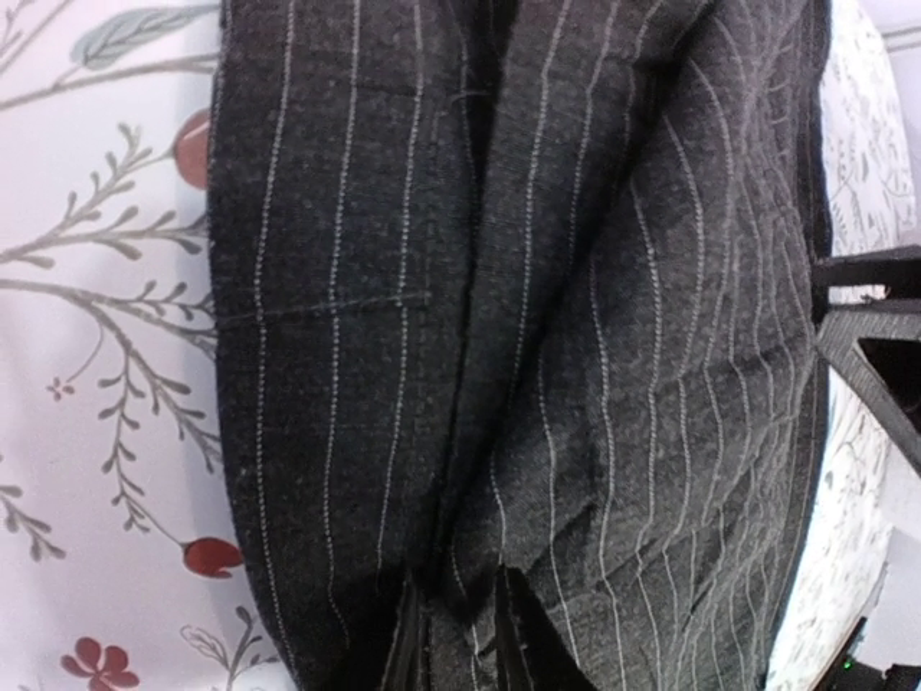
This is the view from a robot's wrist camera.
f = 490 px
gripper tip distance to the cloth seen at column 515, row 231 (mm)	76
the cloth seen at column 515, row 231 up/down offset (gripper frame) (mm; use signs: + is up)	64
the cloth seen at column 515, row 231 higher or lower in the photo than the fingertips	higher
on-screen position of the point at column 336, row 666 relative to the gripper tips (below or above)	below
